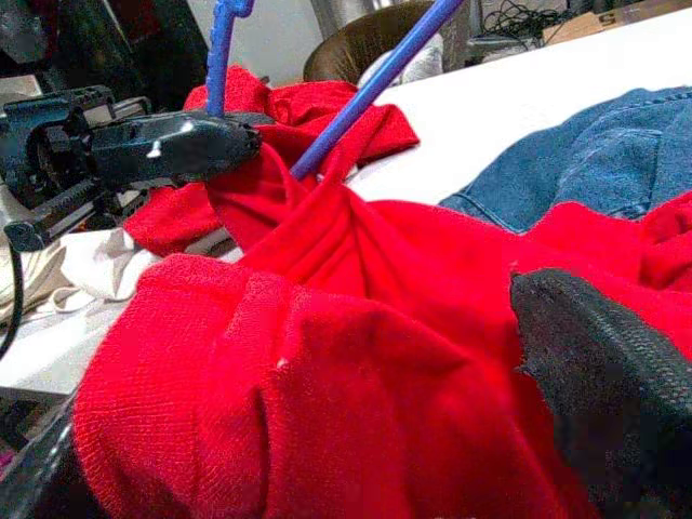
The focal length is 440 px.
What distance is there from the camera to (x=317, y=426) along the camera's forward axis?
0.07 metres

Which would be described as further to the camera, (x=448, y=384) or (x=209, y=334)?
(x=448, y=384)

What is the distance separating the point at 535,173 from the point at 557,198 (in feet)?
0.22

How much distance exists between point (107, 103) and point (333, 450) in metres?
0.21

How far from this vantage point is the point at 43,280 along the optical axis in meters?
0.47

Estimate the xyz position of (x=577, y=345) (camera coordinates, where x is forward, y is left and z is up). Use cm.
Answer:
(7.5, -4.0, -1.6)

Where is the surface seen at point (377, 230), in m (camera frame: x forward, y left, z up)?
(0.182, -0.014, 0.009)

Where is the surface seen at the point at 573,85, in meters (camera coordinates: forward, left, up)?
(0.485, -0.257, 0.186)

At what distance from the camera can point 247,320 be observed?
69 millimetres

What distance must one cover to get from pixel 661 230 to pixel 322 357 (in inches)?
7.44

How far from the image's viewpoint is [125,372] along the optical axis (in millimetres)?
61

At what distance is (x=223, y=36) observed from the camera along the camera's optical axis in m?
0.19

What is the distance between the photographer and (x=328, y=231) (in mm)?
178

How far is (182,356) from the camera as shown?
63mm

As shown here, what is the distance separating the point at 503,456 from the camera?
0.307ft

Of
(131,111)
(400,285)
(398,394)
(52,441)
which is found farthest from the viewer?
(131,111)

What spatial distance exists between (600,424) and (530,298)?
0.094 feet

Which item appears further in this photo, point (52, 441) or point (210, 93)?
point (210, 93)

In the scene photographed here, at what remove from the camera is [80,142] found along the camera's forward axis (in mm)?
191

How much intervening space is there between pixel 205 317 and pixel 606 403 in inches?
2.53

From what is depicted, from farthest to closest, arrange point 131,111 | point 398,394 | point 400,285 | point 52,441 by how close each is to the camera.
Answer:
point 131,111 → point 400,285 → point 398,394 → point 52,441

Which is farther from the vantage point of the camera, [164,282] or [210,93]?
[210,93]
